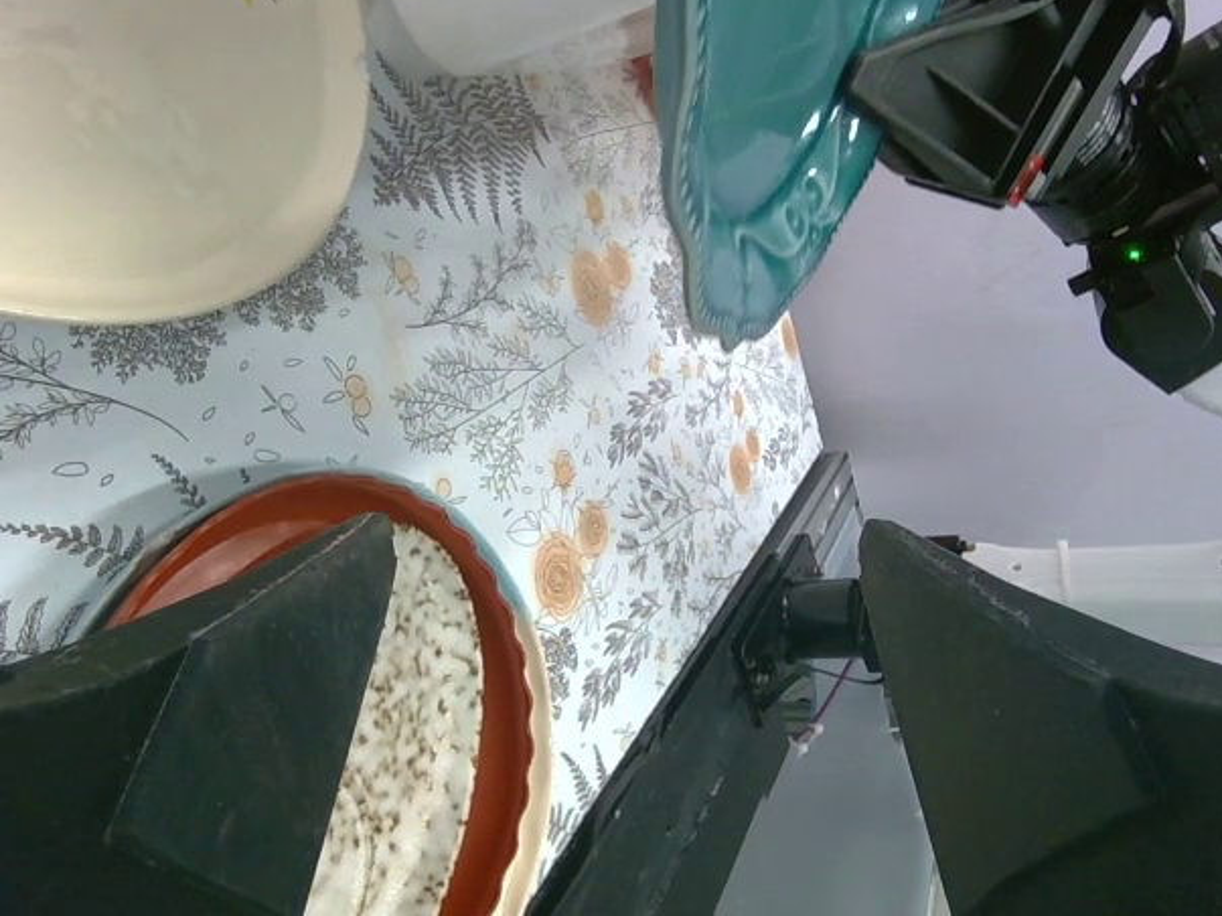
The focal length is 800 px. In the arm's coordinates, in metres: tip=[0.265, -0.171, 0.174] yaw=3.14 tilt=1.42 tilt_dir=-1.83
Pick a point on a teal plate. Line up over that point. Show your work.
Teal plate: at (767, 161)
Where the gripper would land: (148, 606)
Offset right in the image ~ 0.056 m
Offset up in the image ~ 0.126 m
Image right, in the arm's axes = (cos(yaw), sin(yaw)) = (cos(3.14), sin(3.14)) = (-1.000, 0.002)
Image up, in the arm's axes = (-sin(yaw), cos(yaw)) = (-0.002, -1.000)
Move = offset right * image right + offset up * image up = 0.056 * (-1.000, 0.002) + 0.126 * (-0.002, -1.000) = (-0.056, -0.126) m
Goal = tip + move = (0.265, -0.171) + (-0.056, -0.126) = (0.209, -0.297) m
Distance to move = sqrt((-0.056)**2 + (-0.126)**2) = 0.138 m
Already lined up (within 0.02 m)? 0.138 >= 0.02, so no
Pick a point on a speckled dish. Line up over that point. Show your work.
Speckled dish: at (290, 511)
Where the gripper would land: (148, 606)
Offset right in the image ~ 0.024 m
Offset up in the image ~ 0.032 m
Image right, in the arm's axes = (cos(yaw), sin(yaw)) = (cos(3.14), sin(3.14)) = (-1.000, 0.002)
Image up, in the arm's axes = (-sin(yaw), cos(yaw)) = (-0.002, -1.000)
Move = offset right * image right + offset up * image up = 0.024 * (-1.000, 0.002) + 0.032 * (-0.002, -1.000) = (-0.024, -0.032) m
Goal = tip + move = (0.265, -0.171) + (-0.024, -0.032) = (0.241, -0.203) m
Distance to move = sqrt((-0.024)**2 + (-0.032)**2) = 0.040 m
Already lined up (within 0.02 m)? 0.040 >= 0.02, so no
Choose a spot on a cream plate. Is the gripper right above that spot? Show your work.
Cream plate: at (187, 86)
Where the gripper would land: (148, 606)
Offset right in the image ~ -0.048 m (measured parallel to the ground, though from here the point appears right of the landing spot)
Offset up in the image ~ 0.127 m
Image right, in the arm's axes = (cos(yaw), sin(yaw)) = (cos(3.14), sin(3.14)) = (-1.000, 0.002)
Image up, in the arm's axes = (-sin(yaw), cos(yaw)) = (-0.002, -1.000)
Move = offset right * image right + offset up * image up = -0.048 * (-1.000, 0.002) + 0.127 * (-0.002, -1.000) = (0.048, -0.127) m
Goal = tip + move = (0.265, -0.171) + (0.048, -0.127) = (0.313, -0.298) m
Distance to move = sqrt(0.048**2 + (-0.127)**2) = 0.136 m
Lined up (within 0.02 m)? 0.136 >= 0.02, so no
